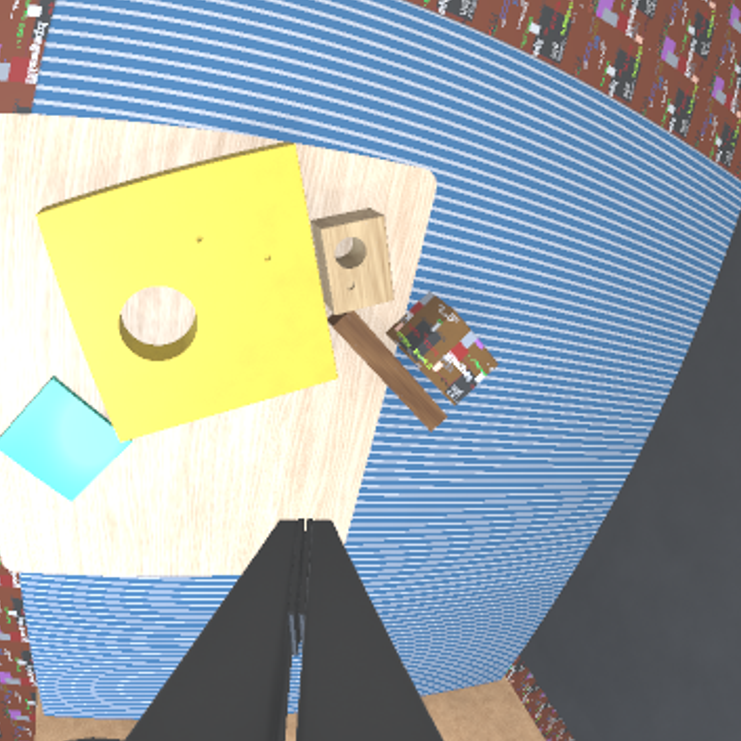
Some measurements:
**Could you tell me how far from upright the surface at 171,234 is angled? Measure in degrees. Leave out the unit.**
90

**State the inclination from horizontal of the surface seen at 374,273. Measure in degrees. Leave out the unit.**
0

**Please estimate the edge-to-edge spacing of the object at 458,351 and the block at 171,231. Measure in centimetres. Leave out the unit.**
4.8

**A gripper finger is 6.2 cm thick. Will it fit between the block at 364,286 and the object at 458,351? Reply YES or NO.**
NO

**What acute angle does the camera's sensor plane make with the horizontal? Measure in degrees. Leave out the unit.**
33

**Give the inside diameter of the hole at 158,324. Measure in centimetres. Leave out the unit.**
5.2

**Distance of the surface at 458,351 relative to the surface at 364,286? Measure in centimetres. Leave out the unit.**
8.7

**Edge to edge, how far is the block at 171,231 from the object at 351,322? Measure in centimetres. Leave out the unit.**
0.5

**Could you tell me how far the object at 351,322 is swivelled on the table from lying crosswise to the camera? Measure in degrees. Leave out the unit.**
53

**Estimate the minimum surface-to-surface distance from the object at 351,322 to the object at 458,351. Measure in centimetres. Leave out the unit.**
0.6

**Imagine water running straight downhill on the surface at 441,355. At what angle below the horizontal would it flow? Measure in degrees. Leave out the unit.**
0

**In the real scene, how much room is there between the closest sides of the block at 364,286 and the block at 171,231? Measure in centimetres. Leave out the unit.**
0.5

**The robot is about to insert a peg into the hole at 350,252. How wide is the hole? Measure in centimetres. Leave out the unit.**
2.2

